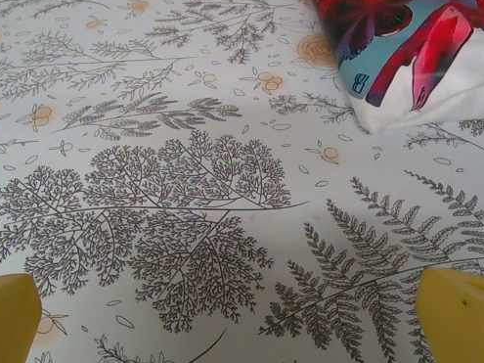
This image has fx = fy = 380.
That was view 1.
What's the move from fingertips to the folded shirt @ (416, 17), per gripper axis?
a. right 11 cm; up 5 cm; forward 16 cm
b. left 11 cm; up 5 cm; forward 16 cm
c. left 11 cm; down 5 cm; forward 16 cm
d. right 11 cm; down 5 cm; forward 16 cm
a
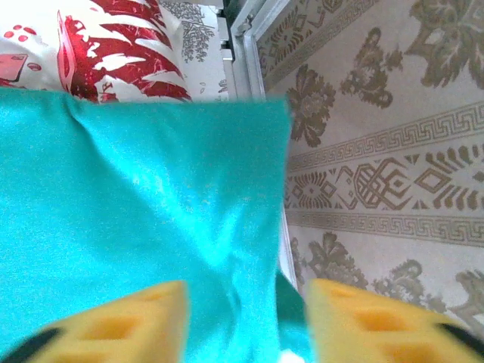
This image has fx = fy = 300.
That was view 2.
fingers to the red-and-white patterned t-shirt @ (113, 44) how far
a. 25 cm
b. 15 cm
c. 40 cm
b
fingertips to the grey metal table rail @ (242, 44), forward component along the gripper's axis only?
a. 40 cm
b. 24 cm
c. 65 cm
b
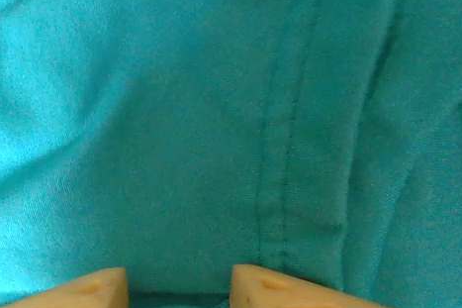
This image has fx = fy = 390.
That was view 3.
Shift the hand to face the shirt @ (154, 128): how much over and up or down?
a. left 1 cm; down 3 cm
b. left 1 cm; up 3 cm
b
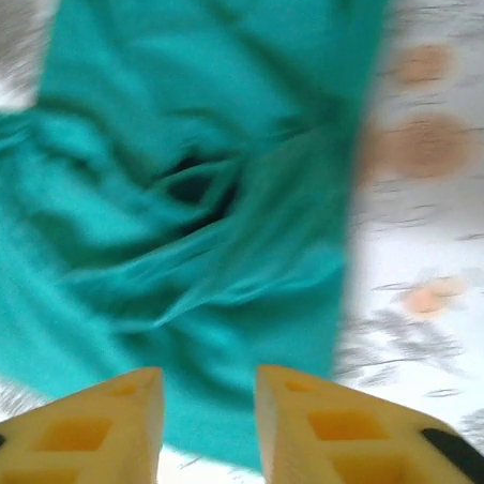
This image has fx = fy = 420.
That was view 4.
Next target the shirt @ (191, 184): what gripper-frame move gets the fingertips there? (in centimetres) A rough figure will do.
left 1 cm; up 0 cm; forward 12 cm
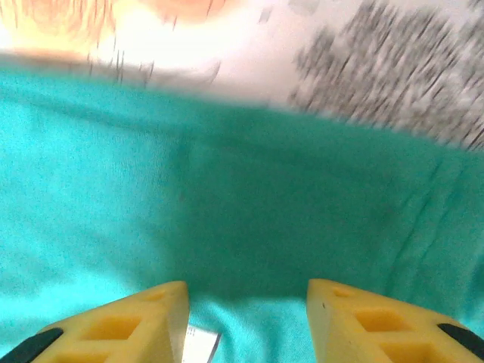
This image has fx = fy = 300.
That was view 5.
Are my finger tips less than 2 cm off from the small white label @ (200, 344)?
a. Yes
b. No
b
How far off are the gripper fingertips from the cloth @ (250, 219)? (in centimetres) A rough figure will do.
2 cm
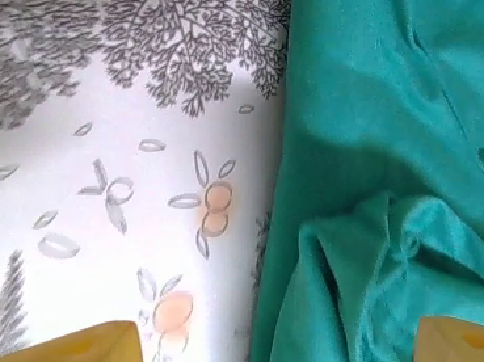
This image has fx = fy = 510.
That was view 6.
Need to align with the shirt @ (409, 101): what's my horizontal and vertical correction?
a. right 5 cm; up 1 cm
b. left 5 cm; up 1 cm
a
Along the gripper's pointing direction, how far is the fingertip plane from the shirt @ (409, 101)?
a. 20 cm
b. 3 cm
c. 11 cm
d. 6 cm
c
